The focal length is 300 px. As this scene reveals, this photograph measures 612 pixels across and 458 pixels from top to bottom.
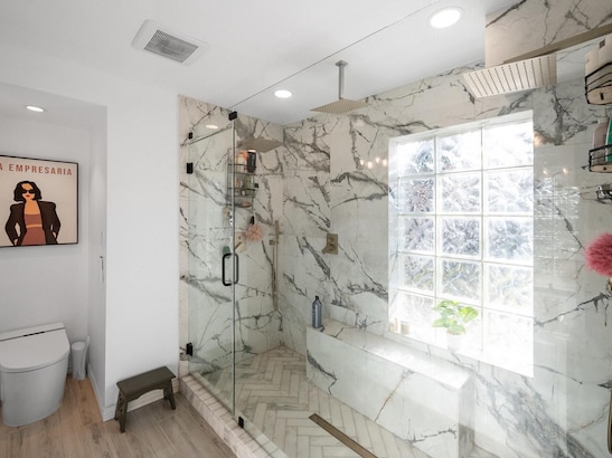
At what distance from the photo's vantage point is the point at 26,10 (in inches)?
56.7

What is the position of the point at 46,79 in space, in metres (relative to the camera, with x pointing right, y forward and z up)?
(-1.64, 1.86, 0.95)

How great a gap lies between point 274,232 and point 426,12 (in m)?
1.62

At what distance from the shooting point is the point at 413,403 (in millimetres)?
1718

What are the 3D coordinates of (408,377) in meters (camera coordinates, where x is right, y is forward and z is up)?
(0.61, 1.76, -0.87)

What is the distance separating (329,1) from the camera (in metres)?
1.36

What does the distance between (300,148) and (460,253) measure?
1335mm

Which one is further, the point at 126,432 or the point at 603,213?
the point at 126,432

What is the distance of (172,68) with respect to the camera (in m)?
2.02

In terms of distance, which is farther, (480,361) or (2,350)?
(2,350)

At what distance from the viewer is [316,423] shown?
6.42 ft

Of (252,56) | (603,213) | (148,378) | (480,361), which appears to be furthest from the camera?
(148,378)

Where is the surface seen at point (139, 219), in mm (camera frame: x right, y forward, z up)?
(-1269, 2253, 73)

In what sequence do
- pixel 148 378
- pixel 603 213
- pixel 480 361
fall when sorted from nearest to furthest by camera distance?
1. pixel 603 213
2. pixel 480 361
3. pixel 148 378

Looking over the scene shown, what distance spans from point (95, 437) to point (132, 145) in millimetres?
2006

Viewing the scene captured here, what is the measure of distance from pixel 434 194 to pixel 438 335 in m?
0.82

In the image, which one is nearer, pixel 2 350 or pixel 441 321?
pixel 441 321

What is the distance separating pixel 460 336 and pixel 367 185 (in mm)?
1089

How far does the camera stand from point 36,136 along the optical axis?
2489 millimetres

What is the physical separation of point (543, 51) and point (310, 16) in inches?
40.1

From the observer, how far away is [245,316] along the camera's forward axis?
2.28 m

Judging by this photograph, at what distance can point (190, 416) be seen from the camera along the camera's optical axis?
86.3 inches

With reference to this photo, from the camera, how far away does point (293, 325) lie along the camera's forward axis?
97.2 inches
